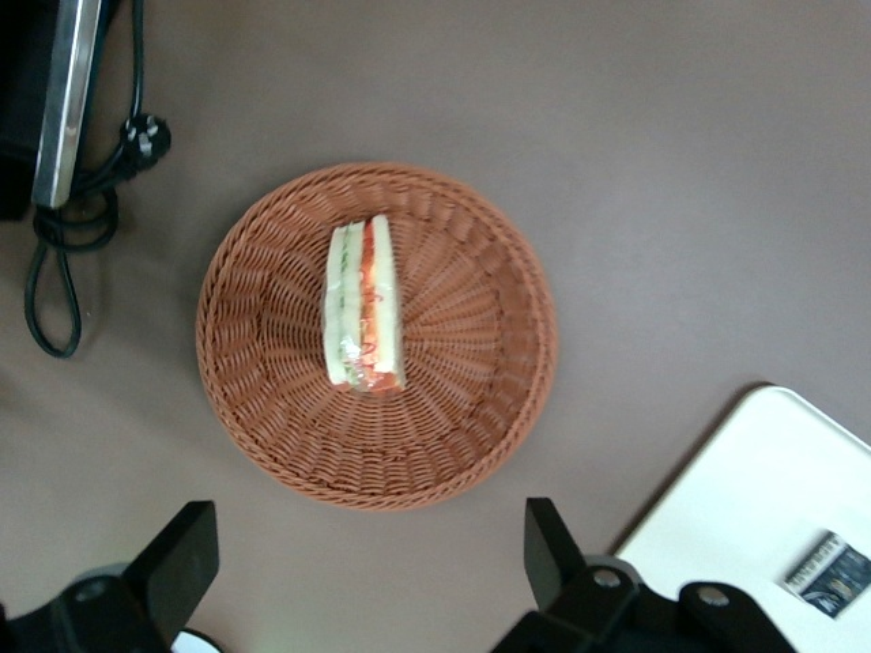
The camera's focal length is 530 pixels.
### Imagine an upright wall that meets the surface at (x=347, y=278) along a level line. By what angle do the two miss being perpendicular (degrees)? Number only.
52

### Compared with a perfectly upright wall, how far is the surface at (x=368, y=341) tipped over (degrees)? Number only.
52

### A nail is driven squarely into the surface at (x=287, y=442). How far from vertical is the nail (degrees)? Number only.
53

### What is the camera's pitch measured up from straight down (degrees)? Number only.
12

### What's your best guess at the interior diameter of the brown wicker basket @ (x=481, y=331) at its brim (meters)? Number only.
0.274

